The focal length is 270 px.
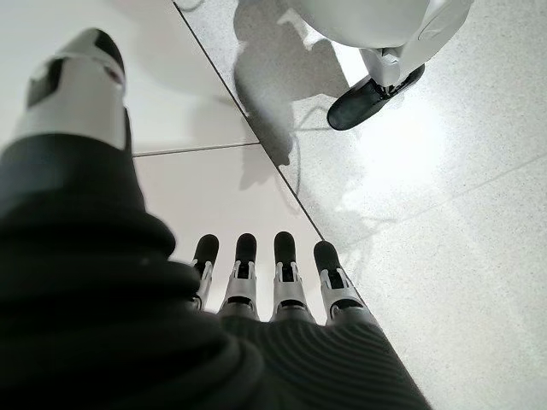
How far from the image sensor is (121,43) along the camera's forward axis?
294 millimetres

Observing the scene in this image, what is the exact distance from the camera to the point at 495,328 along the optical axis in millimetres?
582

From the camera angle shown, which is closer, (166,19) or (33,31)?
(33,31)

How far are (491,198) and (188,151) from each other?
1.913 feet

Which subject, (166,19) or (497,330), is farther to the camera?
(497,330)

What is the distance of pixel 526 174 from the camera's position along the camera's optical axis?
516 mm

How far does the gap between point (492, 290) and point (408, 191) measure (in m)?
0.264

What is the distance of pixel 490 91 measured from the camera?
50.4cm

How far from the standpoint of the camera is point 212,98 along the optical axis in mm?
433

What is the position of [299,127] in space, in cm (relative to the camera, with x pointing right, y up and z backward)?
(9.7, 13.7, -59.7)

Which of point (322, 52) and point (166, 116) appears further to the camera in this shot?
point (322, 52)

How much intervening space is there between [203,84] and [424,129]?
1.406 ft

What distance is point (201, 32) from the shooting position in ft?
2.016

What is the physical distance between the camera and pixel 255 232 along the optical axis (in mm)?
324

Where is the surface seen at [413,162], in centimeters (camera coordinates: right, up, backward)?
(31.9, 5.4, -55.6)

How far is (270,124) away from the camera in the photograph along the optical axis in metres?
0.611

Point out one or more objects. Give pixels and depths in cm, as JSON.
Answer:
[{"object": "pale speckled floor", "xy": [444, 214], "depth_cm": 56.2}]

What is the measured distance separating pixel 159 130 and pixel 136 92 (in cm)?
4.2
